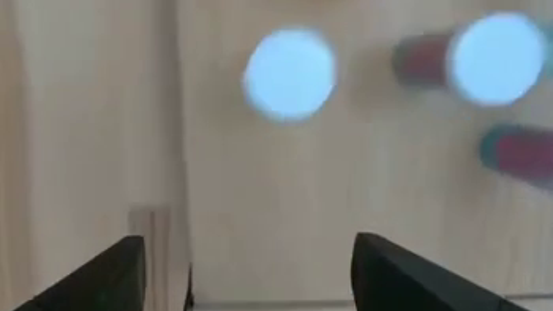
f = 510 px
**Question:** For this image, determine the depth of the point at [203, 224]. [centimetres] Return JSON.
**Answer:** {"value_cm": 22.3}

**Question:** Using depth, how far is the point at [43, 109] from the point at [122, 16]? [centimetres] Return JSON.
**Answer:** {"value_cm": 6.3}

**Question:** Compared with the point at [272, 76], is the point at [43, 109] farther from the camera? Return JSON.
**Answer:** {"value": true}

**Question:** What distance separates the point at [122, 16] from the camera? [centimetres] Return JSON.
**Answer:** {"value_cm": 24.9}

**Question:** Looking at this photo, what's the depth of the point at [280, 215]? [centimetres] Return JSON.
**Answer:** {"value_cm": 22.6}

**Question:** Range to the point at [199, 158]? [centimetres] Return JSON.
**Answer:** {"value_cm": 21.9}

